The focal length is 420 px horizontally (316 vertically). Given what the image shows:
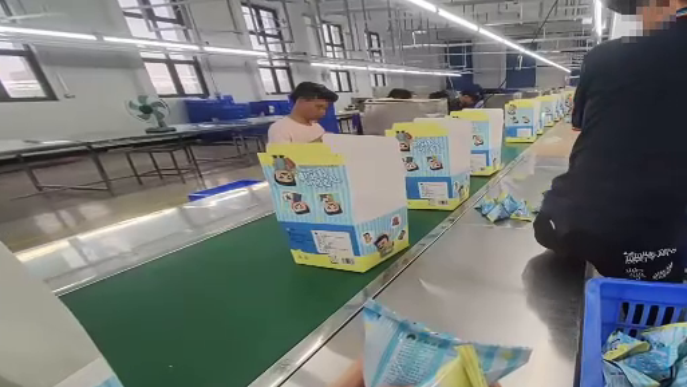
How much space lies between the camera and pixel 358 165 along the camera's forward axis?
0.886 metres

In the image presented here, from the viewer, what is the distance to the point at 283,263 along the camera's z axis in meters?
1.177

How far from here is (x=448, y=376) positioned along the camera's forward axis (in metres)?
0.123

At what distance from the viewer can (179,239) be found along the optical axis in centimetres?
140.0

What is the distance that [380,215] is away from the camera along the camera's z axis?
0.940 metres

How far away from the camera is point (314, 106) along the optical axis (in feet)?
7.951

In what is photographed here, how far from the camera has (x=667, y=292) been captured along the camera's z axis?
44.5 cm

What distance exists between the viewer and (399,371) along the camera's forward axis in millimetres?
154

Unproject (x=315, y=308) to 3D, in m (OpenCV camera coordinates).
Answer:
(-0.063, 0.356, 0.990)

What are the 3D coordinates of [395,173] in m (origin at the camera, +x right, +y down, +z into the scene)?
(0.121, -0.059, 0.957)

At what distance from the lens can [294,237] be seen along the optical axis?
39.81 inches
